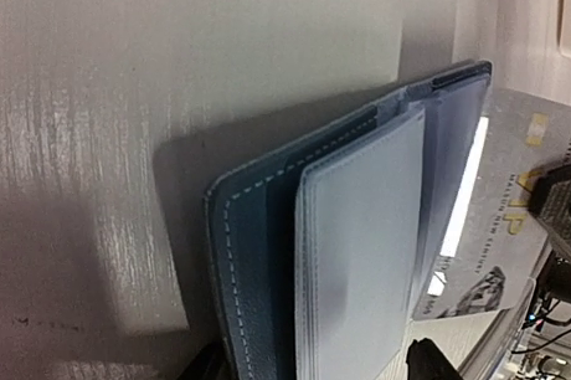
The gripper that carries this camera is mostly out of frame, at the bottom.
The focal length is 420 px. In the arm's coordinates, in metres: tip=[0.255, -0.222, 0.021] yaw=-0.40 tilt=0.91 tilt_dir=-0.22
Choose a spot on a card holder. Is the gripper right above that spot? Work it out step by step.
Card holder: at (359, 195)
Where the gripper would land: (307, 357)
Error right in the image ≈ 0.019 m
Error up in the image ≈ 0.037 m
Image right, in the arm's axes = (cos(yaw), sin(yaw)) = (cos(-0.40), sin(-0.40)) = (0.921, -0.389)
Image up, in the arm's axes = (-sin(yaw), cos(yaw)) = (0.389, 0.921)
Move = error right · image right + error up · image up = 0.019 · (0.921, -0.389) + 0.037 · (0.389, 0.921) = (0.032, 0.027) m
Goal = tip + move = (0.255, -0.222) + (0.032, 0.027) = (0.287, -0.195) m
Distance to move = √(0.032² + 0.027²) = 0.042 m
Lined up (within 0.02 m)? 0.042 ≥ 0.02, so no
